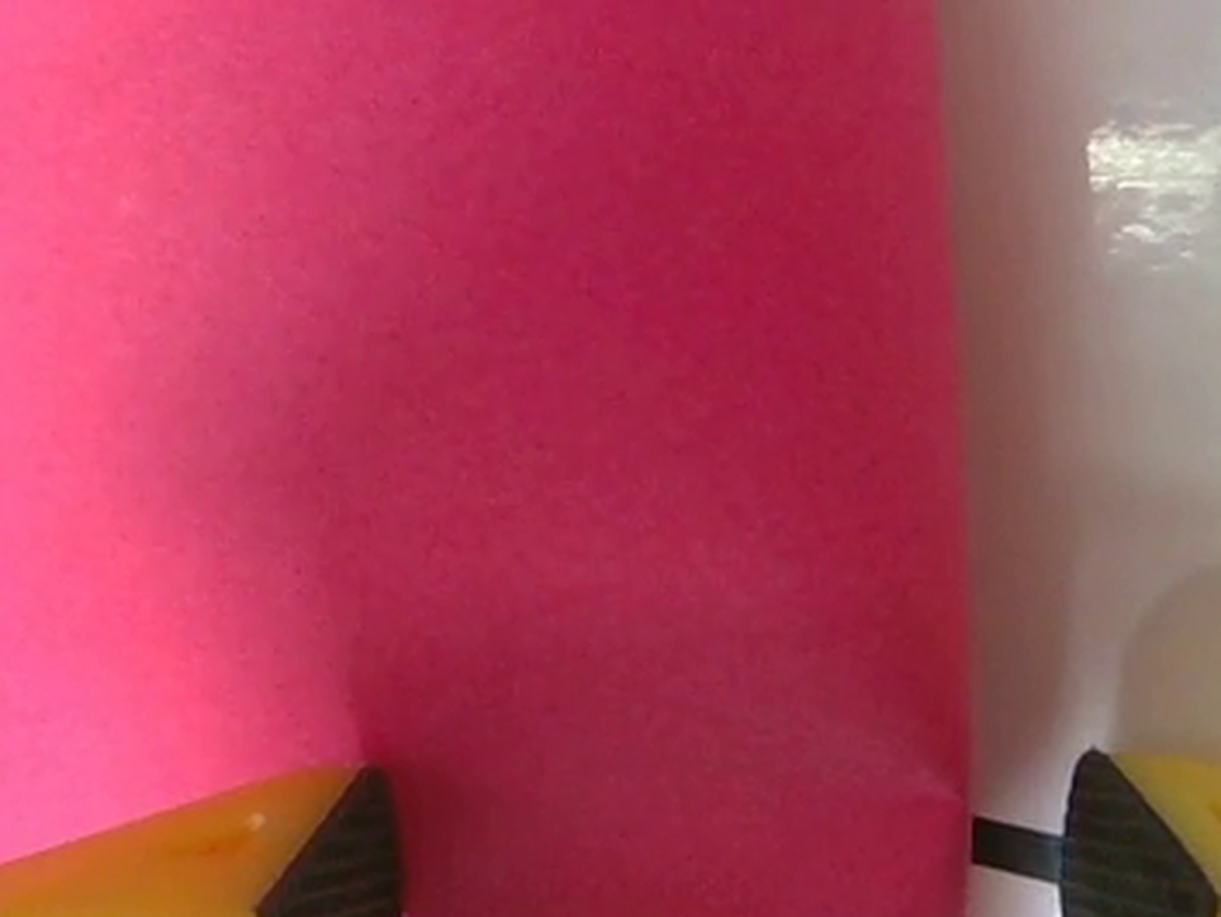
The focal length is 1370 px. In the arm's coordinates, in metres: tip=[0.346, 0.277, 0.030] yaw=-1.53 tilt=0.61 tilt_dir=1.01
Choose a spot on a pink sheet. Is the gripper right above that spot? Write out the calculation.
Pink sheet: pixel (274, 226)
Where the gripper would land: (751, 812)
Offset right in the image ≈ -0.029 m
Offset up in the image ≈ 0.041 m
Image right, in the arm's axes = (cos(yaw), sin(yaw)) = (cos(-1.53), sin(-1.53)) = (0.041, -0.999)
Image up, in the arm's axes = (-sin(yaw), cos(yaw)) = (0.999, 0.041)
Move = offset right * image right + offset up * image up = -0.029 * (0.041, -0.999) + 0.041 * (0.999, 0.041) = (0.040, 0.031) m
Target = tip + move = (0.346, 0.277) + (0.040, 0.031) = (0.386, 0.308) m
Length of the move = sqrt(0.040^2 + 0.031^2) = 0.051 m
Lined up (within 0.02 m)? 0.051 >= 0.02, so no
